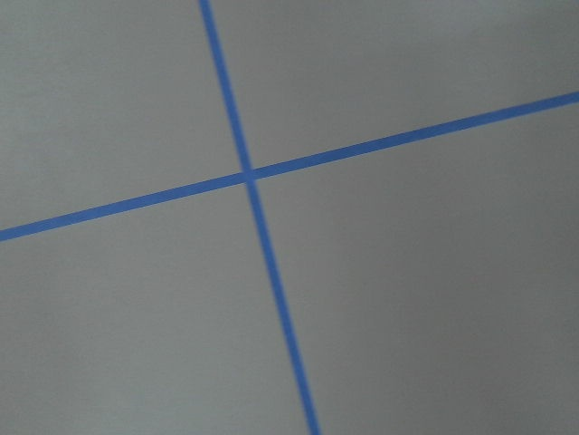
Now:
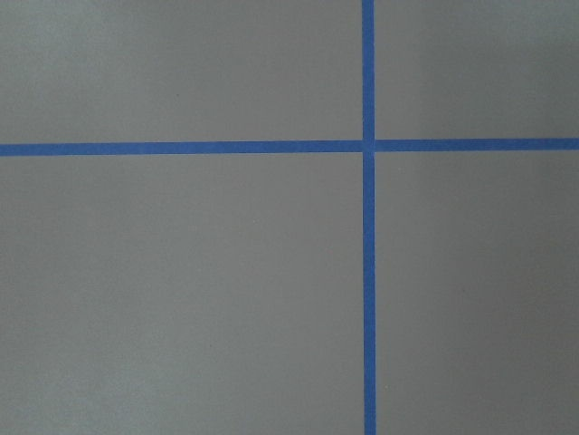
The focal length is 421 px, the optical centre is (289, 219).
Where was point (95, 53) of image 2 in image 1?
[29, 142]
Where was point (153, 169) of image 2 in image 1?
[102, 231]
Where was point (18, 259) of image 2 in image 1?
[1, 340]
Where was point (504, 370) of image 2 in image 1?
[459, 337]
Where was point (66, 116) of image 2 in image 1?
[16, 203]
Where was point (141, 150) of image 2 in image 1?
[88, 218]
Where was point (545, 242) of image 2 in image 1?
[466, 213]
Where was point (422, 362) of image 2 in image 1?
[383, 347]
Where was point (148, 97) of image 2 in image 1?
[84, 169]
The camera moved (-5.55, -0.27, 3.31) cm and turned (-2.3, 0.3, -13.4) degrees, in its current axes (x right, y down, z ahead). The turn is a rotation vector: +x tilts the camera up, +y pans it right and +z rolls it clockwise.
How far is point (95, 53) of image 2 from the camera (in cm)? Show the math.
Same point in image 1: (29, 142)
Lens distortion: small
With the camera's turn undone = (29, 142) rotated by (2.3, -0.3, 13.4) degrees = (50, 65)
Shift in x = 50 - 95 = -45 px
Pixels from centre = 50 - 289 = -239 px
Depth = (focal length * move right - pixels from centre * move ahead) / shift = (421 * (-5.55) - (-239) * 3.31) / (-45) = (-2336.55 - (-791.09)) / (-45) = -1545.46 / (-45) = 34.3 cm
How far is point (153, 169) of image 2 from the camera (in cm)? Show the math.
Same point in image 1: (102, 231)
Lens distortion: small
With the camera's turn undone = (102, 231) rotated by (2.3, -0.3, 13.4) degrees = (103, 170)
Shift in x = 103 - 153 = -50 px
Pixels from centre = 103 - 289 = -186 px
Depth = (focal length * move right - pixels from centre * move ahead) / shift = (421 * (-5.55) - (-186) * 3.31) / (-50) = (-2336.55 - (-615.66)) / (-50) = -1720.89 / (-50) = 34.4 cm
